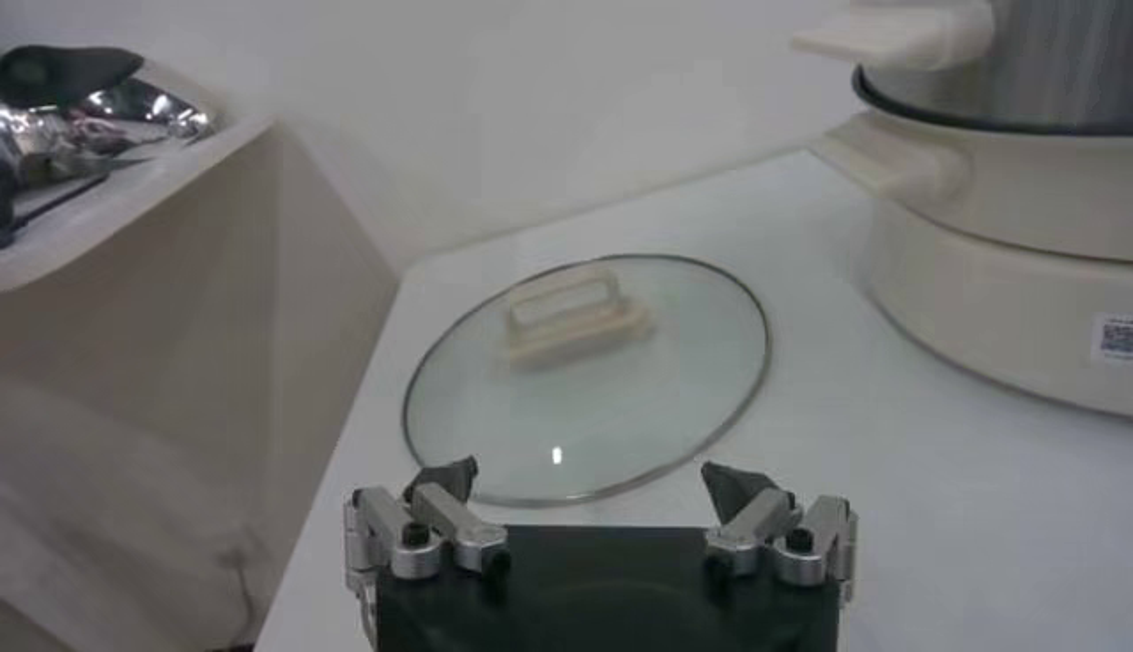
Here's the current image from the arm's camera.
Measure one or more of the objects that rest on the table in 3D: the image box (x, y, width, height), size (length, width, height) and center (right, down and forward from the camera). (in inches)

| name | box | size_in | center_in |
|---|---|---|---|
| glass pot lid | [404, 255, 366, 252] | [10.9, 9.5, 2.4] | [0.1, 0.2, 16.9] |

